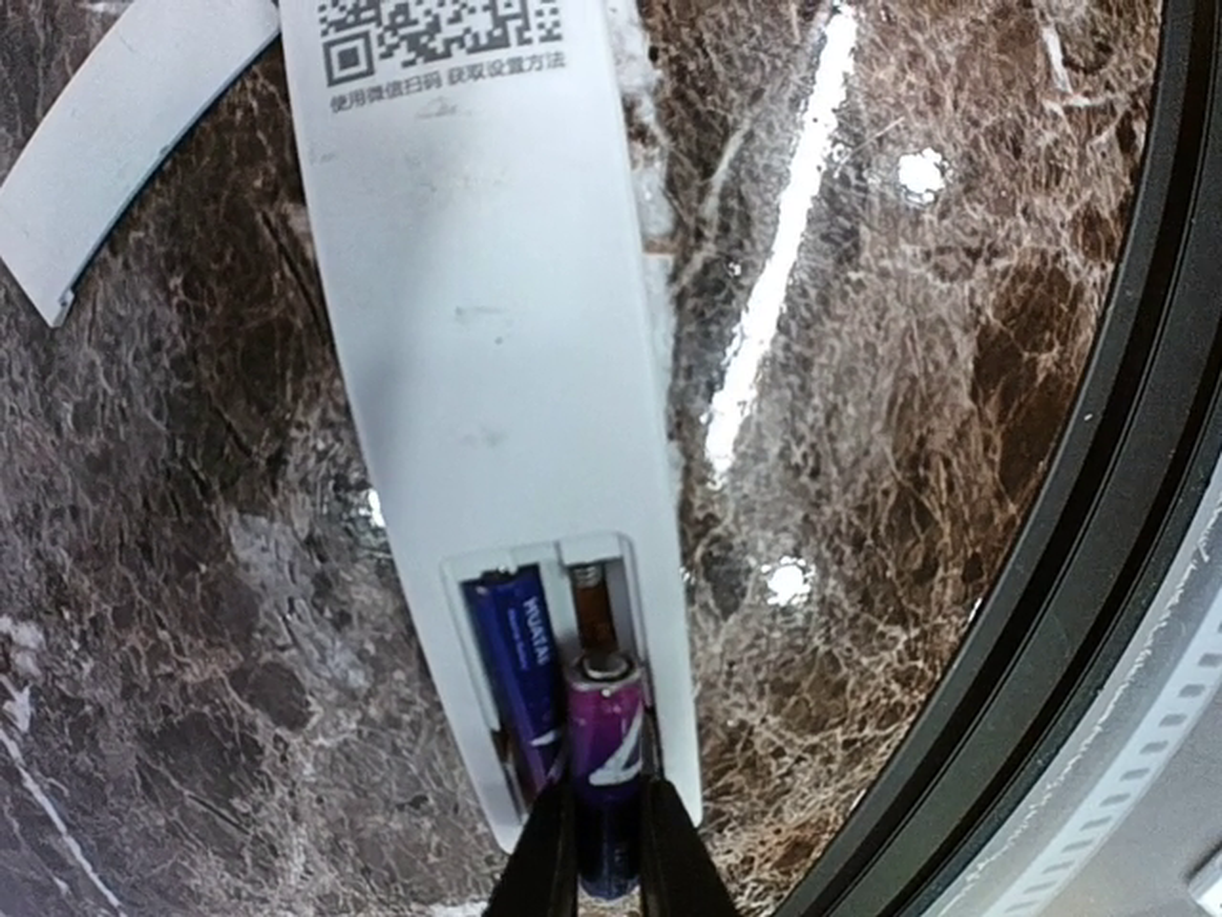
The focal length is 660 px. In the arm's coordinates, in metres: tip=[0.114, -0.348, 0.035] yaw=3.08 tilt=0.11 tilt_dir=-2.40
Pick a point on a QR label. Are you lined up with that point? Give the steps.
QR label: at (375, 39)
Going straight down, the gripper lands at: (610, 808)
Offset right in the picture ~ -0.023 m
Offset up in the picture ~ 0.105 m
Picture right, in the arm's axes = (cos(yaw), sin(yaw)) = (cos(3.08), sin(3.08)) = (-0.998, 0.062)
Picture up, in the arm's axes = (-sin(yaw), cos(yaw)) = (-0.062, -0.998)
Move = offset right * picture right + offset up * picture up = -0.023 * (-0.998, 0.062) + 0.105 * (-0.062, -0.998) = (0.016, -0.106) m
Target = tip + move = (0.114, -0.348) + (0.016, -0.106) = (0.130, -0.454) m
Length of the move = sqrt(0.016**2 + (-0.106)**2) = 0.107 m
Lined up (within 0.02 m)? 0.107 >= 0.02, so no
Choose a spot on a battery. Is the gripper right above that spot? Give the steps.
Battery: at (604, 679)
Going straight down, the gripper lands at: (610, 808)
Offset right in the picture ~ -0.001 m
Offset up in the picture ~ 0.029 m
Picture right, in the arm's axes = (cos(yaw), sin(yaw)) = (cos(3.08), sin(3.08)) = (-0.998, 0.062)
Picture up, in the arm's axes = (-sin(yaw), cos(yaw)) = (-0.062, -0.998)
Move = offset right * picture right + offset up * picture up = -0.001 * (-0.998, 0.062) + 0.029 * (-0.062, -0.998) = (-0.001, -0.029) m
Target = tip + move = (0.114, -0.348) + (-0.001, -0.029) = (0.113, -0.377) m
Length of the move = sqrt((-0.001)**2 + (-0.029)**2) = 0.029 m
Lined up (within 0.02 m)? 0.029 >= 0.02, so no
